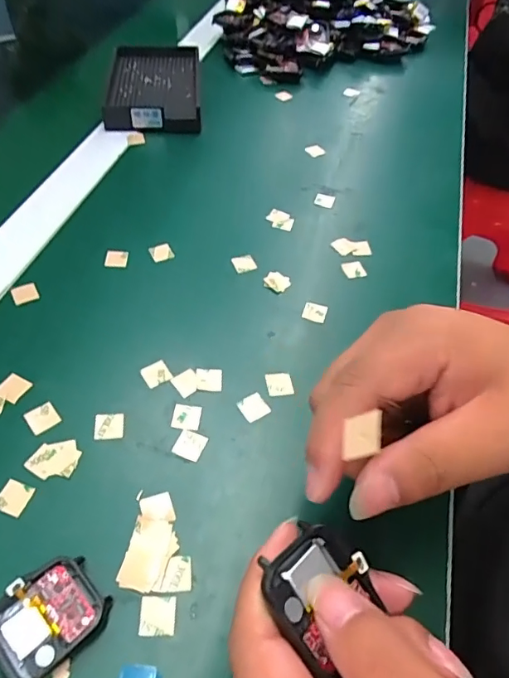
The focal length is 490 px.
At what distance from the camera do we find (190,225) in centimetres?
38.4

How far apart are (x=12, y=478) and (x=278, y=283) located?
0.206 metres

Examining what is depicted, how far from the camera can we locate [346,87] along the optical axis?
56.4 centimetres

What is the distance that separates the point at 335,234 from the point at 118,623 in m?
0.298

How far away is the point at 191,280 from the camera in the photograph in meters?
0.347

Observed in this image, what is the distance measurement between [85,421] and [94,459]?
0.078 feet

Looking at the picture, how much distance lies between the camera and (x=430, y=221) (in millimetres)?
422

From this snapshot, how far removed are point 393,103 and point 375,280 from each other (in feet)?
0.960

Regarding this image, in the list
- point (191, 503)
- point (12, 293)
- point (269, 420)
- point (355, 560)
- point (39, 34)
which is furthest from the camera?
point (39, 34)

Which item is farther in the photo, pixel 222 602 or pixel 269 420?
pixel 269 420

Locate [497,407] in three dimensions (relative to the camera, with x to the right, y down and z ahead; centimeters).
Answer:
(9.3, 2.6, 18.9)

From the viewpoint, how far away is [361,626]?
0.153 meters

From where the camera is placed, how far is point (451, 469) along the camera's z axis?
17.9 cm

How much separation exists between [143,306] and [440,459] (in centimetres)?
22.0

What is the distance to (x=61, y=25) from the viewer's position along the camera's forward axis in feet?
3.717

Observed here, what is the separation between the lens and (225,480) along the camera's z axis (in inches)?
10.21

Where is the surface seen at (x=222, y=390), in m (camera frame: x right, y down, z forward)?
(-0.019, 0.031, 0.294)

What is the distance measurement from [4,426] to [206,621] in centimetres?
14.9

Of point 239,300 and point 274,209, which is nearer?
point 239,300

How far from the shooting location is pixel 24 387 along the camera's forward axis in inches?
11.23

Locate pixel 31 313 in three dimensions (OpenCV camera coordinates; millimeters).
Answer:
(-145, -17, 321)

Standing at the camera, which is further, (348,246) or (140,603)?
(348,246)

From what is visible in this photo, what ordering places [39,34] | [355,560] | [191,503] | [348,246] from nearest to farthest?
[355,560] < [191,503] < [348,246] < [39,34]
